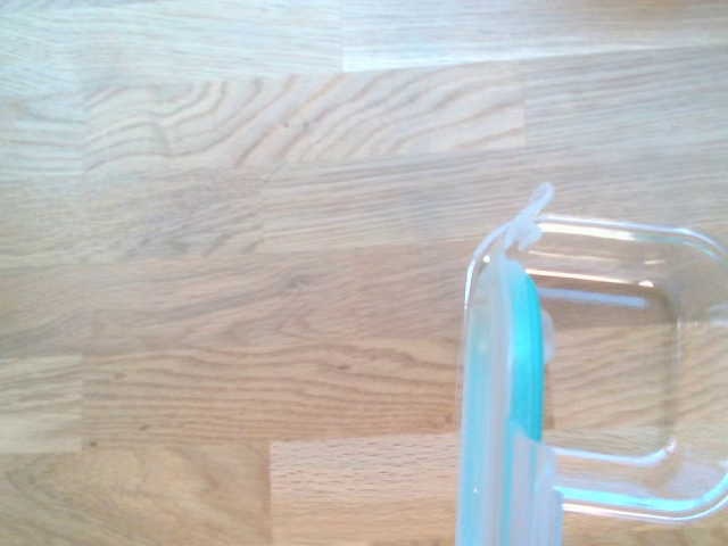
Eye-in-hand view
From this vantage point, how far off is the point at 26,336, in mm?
374 millimetres
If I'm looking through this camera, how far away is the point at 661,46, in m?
0.382 metres
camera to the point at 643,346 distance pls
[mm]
358 millimetres
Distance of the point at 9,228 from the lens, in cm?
38.3 centimetres
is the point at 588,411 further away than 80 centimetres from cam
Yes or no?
no
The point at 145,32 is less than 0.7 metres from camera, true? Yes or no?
yes
